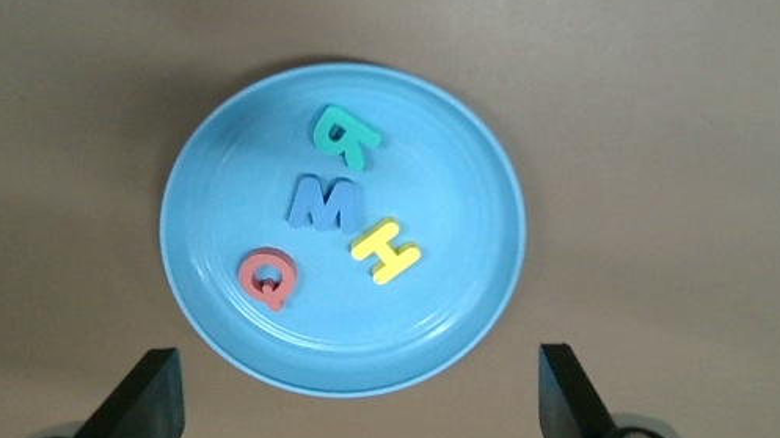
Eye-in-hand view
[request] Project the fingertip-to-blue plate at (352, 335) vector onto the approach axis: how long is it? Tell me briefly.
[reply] Around 190 millimetres forward.
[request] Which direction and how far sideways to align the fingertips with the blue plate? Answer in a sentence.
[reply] It comes to 17 millimetres to the left.
